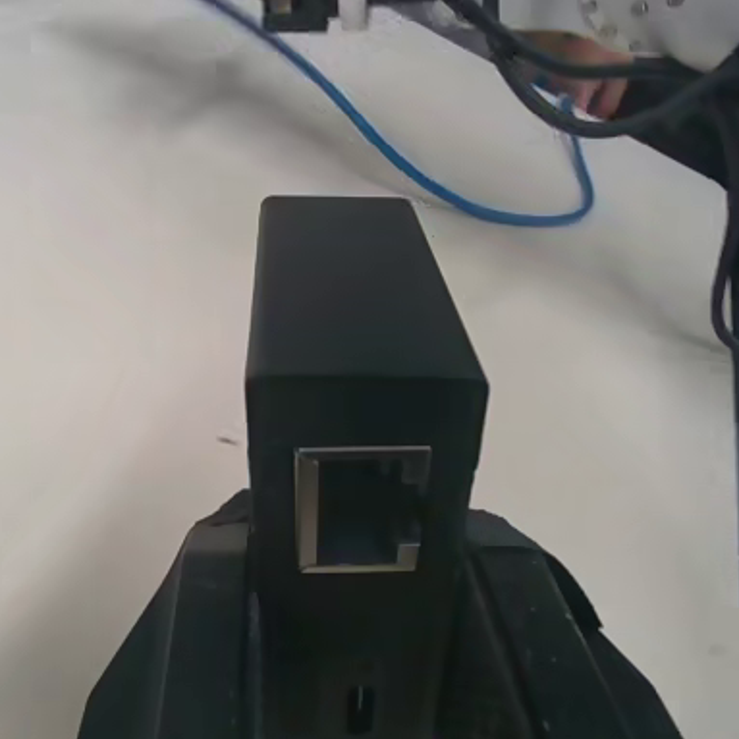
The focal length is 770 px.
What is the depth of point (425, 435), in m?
0.07
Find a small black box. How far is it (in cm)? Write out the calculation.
Position in the image: (365, 377)
Opposite edges: (253, 491), (469, 491)
Size in the image = 469 - 253 = 216 px
True size ~ 2.0 cm
Distance from the camera = focal length * true size / size in the image = 770 * 2.0 / 216 = 7.1 cm
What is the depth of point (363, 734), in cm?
8.2
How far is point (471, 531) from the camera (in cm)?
8.0
